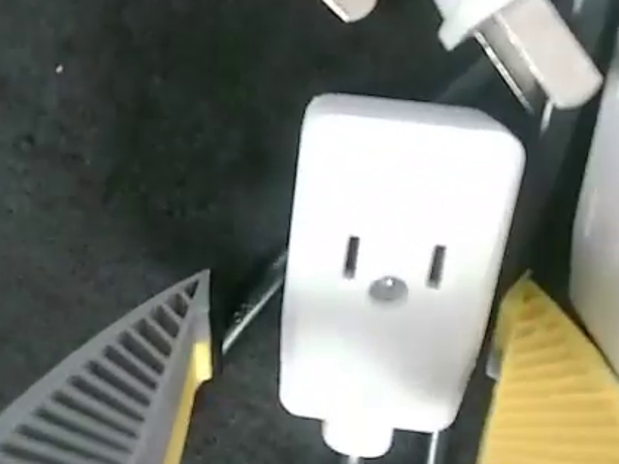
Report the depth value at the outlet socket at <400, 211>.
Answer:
11.0 cm
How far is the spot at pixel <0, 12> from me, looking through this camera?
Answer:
13.7 cm
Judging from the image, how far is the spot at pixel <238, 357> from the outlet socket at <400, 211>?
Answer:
6.0 cm
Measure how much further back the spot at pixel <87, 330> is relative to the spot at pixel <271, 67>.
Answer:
2.6 cm
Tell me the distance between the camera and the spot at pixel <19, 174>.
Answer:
14.8 cm
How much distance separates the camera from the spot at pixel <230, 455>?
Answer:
15.9 cm
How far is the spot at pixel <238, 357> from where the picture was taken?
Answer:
15.1 cm
